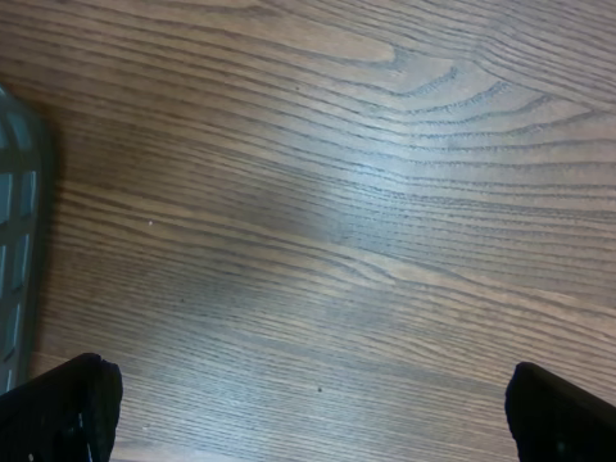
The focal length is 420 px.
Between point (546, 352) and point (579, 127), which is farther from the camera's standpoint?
point (546, 352)

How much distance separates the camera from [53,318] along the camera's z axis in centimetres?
25.9

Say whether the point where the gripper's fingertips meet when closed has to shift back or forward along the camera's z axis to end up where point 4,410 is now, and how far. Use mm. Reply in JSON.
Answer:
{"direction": "back", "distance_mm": 29}

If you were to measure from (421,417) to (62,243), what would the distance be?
0.262 meters

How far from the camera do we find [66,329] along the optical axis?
0.260 m

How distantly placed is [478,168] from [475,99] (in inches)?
1.65

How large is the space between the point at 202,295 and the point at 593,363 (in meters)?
0.275

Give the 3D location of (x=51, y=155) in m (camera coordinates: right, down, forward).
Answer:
(-0.147, -0.043, 0.238)

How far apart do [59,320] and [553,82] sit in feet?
1.114

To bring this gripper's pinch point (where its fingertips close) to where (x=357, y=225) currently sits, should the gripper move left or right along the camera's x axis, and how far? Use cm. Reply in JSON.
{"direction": "right", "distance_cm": 3.2}

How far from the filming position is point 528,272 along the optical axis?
0.903ft

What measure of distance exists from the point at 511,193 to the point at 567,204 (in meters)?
0.040

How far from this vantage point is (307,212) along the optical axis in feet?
0.844

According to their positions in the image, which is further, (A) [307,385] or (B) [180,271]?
(A) [307,385]

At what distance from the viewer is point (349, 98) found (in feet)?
0.809

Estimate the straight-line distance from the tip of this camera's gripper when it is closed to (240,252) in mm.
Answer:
170

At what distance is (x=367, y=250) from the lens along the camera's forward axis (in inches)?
10.41

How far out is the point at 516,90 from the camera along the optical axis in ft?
0.829

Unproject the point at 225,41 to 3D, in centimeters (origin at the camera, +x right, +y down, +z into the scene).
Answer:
(-4.7, -10.7, 23.6)

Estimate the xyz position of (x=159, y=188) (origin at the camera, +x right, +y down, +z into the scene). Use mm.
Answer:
(-88, -26, 248)

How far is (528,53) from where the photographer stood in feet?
0.817

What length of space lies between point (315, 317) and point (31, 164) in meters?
0.179

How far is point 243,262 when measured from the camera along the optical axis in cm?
26.0

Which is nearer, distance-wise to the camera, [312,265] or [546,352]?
[312,265]

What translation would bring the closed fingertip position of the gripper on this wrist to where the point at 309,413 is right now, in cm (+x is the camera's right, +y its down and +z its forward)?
(0.2, 9.1, 18.8)
